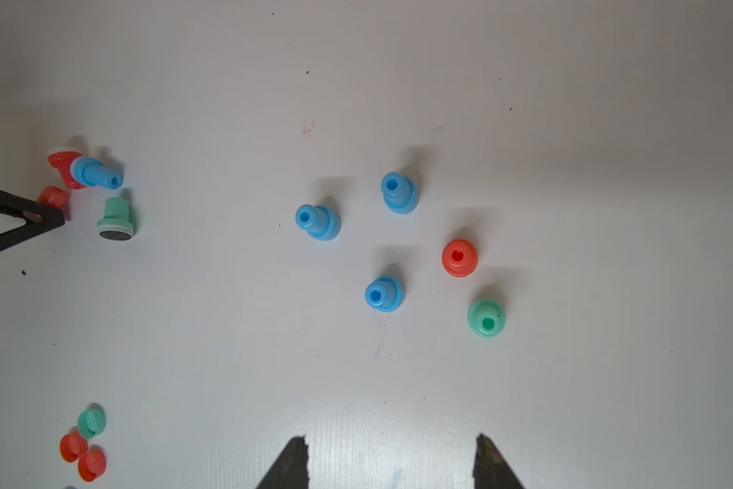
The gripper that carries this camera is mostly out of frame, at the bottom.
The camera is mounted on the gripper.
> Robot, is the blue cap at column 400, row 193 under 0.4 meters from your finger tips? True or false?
True.
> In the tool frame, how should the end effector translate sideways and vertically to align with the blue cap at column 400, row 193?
Right: 0.005 meters, then up: 0.034 meters.
